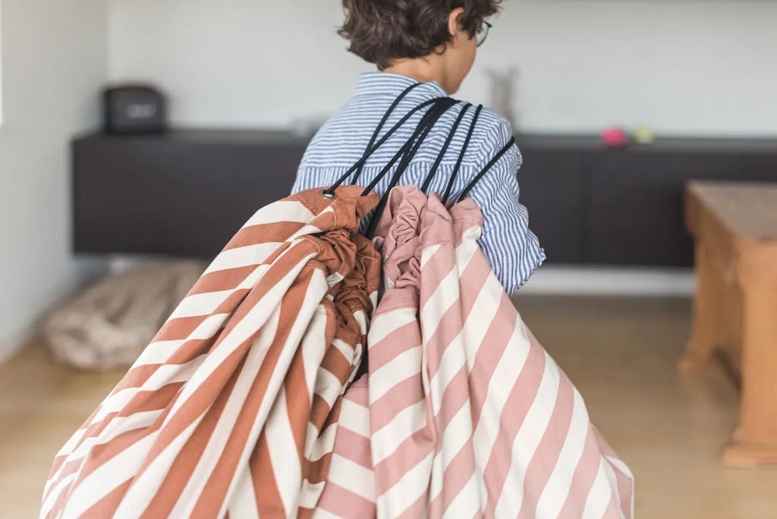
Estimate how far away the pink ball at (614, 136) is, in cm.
360.9
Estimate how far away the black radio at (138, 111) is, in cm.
373.2
